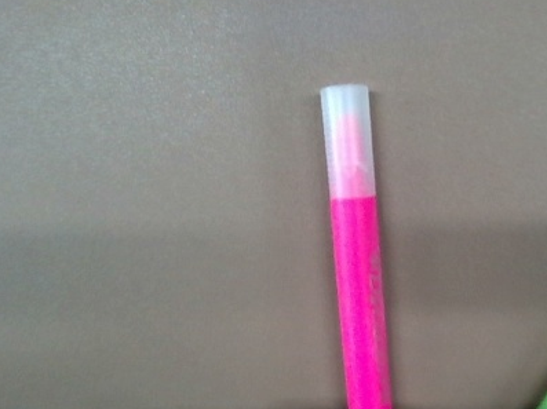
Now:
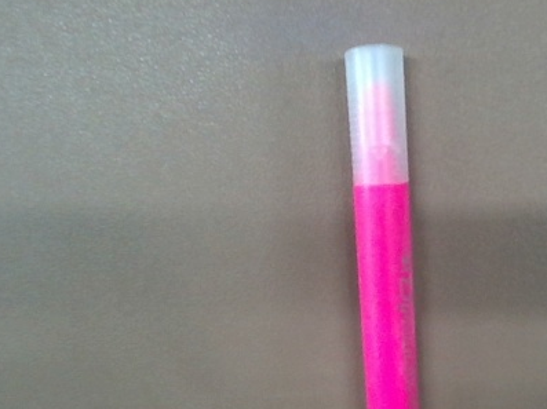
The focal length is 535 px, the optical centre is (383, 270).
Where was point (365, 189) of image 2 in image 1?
[339, 202]
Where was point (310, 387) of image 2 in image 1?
[298, 370]
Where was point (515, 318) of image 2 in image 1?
[470, 309]
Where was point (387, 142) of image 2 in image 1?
[356, 163]
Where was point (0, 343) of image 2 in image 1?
[34, 337]
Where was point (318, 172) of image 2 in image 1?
[301, 188]
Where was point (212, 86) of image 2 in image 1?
[212, 118]
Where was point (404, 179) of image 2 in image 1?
[371, 193]
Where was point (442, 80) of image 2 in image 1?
[402, 110]
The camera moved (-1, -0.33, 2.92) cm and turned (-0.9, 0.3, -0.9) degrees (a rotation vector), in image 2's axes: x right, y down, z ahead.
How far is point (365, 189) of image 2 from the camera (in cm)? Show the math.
Same point in image 1: (339, 202)
Lens distortion: small
Corrected for the turn = (339, 202) rotated by (0.9, -0.3, 0.9) degrees = (337, 193)
Parallax in x = 337 - 365 = -28 px
Pixels from centre = 337 - 383 = -46 px
Depth = (focal length * move right - pixels from centre * move ahead) / parallax = (535 * (-1) - (-46) * 2.92) / (-28) = (-535 - (-134.32)) / (-28) = -400.68 / (-28) = 14.3 cm
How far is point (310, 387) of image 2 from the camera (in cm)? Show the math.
Same point in image 1: (298, 370)
Lens distortion: small
Corrected for the turn = (298, 370) rotated by (0.9, -0.3, 0.9) degrees = (294, 360)
Parallax in y = 360 - 387 = -27 px
Pixels from centre = 360 - 270 = 90 px
Depth = (focal length * move down - pixels from centre * move ahead) / parallax = (535 * (-0.33) - 90 * 2.92) / (-27) = (-176.55 - 262.8) / (-27) = -439.35 / (-27) = 16.3 cm
